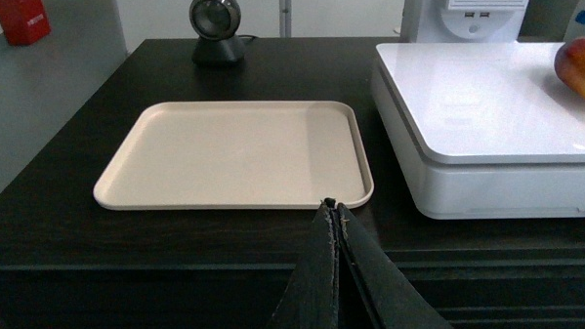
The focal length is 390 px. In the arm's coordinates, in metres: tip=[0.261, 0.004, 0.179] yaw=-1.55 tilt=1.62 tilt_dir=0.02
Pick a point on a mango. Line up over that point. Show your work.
Mango: at (580, 68)
Where the gripper would land: below the picture
Error right in the picture ≈ 0.294 m
Error up in the picture ≈ 0.308 m
Picture right, in the arm's axes = (cos(yaw), sin(yaw)) = (cos(-1.55), sin(-1.55)) = (0.021, -1.000)
Picture up, in the arm's axes = (-sin(yaw), cos(yaw)) = (1.000, 0.021)
Move = error right · picture right + error up · picture up = 0.294 · (0.021, -1.000) + 0.308 · (1.000, 0.021) = (0.314, -0.288) m
New position = tip + move = (0.261, 0.004) + (0.314, -0.288) = (0.575, -0.284) m
Length of the move = √(0.314² + (-0.288)²) = 0.426 m
Lined up before the move (within 0.02 m)? 0.426 ≥ 0.02, so no
